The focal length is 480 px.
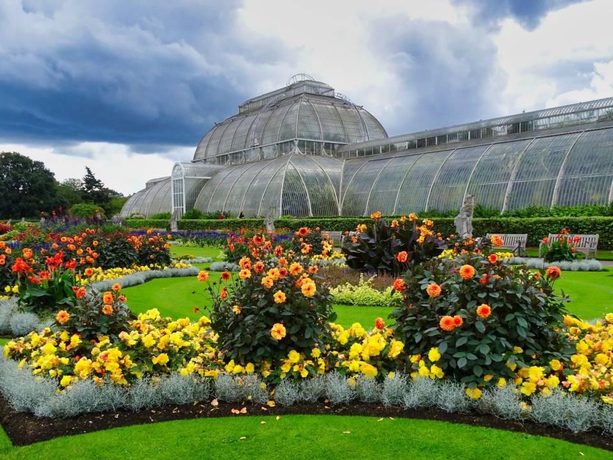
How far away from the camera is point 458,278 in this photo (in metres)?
5.00

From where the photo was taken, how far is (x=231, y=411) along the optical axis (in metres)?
4.55

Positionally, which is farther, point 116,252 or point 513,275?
point 116,252

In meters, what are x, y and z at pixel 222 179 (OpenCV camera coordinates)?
(-7.39, -4.45, 42.41)

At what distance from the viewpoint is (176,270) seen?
14.5 m

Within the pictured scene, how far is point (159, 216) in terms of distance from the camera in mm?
44714

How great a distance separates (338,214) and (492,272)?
31.4m

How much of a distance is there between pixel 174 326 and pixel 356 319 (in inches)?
131

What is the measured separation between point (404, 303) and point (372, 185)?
29.6 m

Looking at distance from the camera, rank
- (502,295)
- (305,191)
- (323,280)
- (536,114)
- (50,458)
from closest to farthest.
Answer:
(50,458) → (502,295) → (323,280) → (536,114) → (305,191)

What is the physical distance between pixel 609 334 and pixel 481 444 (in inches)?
123

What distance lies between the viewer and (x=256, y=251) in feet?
22.8

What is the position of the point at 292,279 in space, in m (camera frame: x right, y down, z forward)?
(-0.15, 0.53, 5.18)

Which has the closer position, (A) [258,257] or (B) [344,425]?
(B) [344,425]

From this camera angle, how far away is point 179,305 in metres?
9.60

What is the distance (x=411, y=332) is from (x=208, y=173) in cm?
4185

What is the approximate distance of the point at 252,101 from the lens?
2163 inches

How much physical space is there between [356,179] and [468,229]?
21472 millimetres

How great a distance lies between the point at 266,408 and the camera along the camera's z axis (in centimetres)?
461

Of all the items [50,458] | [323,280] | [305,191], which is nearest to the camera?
[50,458]

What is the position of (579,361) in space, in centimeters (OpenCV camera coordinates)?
(255, 123, 460)

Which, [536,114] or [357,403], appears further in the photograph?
[536,114]

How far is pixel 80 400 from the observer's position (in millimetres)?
4468
